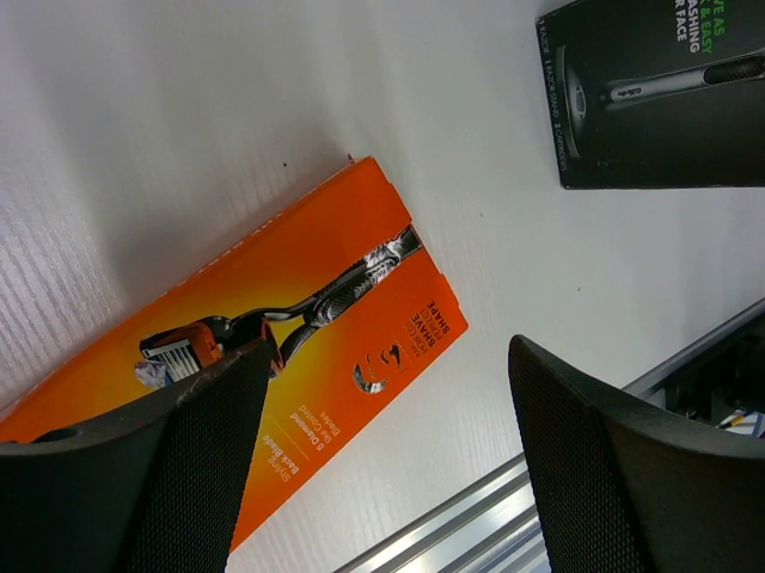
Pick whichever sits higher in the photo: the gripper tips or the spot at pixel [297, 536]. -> The gripper tips.
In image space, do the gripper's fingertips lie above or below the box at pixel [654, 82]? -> Below.
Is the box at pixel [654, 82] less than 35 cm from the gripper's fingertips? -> Yes.
